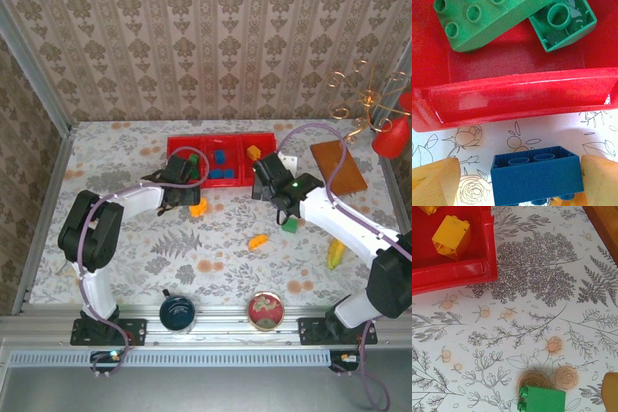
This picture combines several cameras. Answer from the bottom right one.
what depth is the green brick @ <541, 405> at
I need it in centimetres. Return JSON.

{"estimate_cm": 21.2}

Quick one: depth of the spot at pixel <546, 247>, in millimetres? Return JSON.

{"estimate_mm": 291}

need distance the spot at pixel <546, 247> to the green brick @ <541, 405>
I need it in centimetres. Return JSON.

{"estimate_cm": 19.8}

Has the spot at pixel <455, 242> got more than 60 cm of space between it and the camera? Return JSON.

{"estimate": false}

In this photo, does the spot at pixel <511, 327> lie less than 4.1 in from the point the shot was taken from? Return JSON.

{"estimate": false}

